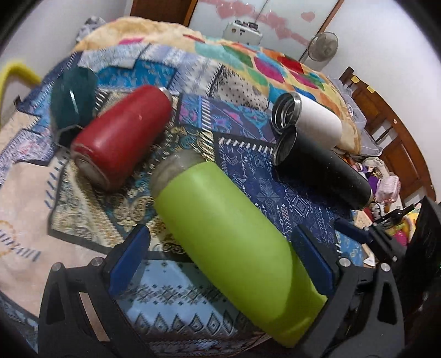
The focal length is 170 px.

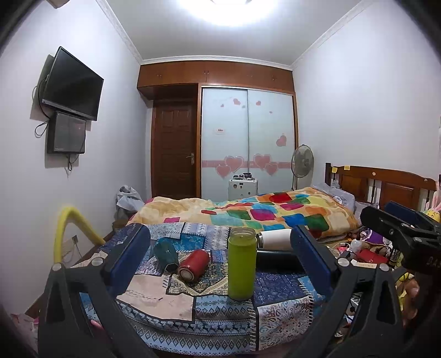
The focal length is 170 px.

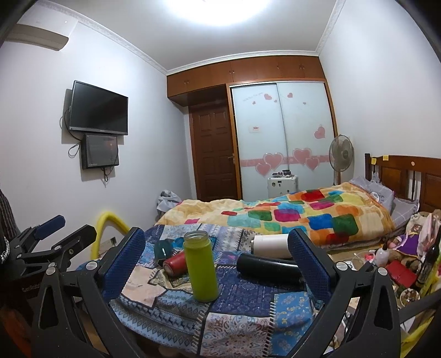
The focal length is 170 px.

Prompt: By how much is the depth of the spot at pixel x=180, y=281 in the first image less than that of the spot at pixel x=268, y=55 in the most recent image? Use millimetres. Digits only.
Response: 1863

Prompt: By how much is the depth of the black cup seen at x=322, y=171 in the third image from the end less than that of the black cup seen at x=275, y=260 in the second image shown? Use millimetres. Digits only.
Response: 243

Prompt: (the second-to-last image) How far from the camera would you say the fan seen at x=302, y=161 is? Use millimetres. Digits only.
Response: 1966

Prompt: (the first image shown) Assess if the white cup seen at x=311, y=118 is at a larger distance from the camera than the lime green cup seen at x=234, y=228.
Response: Yes.

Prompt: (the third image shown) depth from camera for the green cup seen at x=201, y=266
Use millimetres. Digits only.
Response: 334

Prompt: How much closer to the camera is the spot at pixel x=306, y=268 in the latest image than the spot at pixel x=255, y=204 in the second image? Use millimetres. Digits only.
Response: 1128

